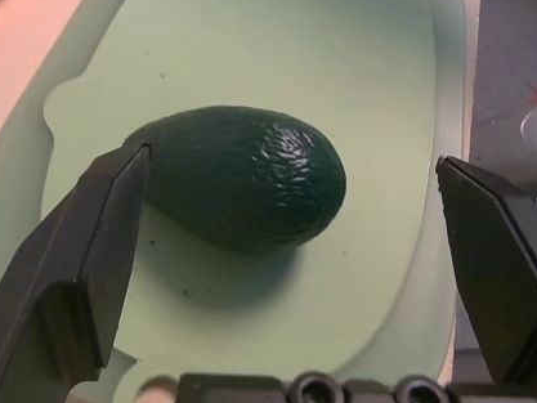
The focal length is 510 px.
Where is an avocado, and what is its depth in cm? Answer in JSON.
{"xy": [241, 174], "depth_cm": 17.9}
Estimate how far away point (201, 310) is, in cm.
21.3
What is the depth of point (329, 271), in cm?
22.7
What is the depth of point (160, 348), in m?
0.203
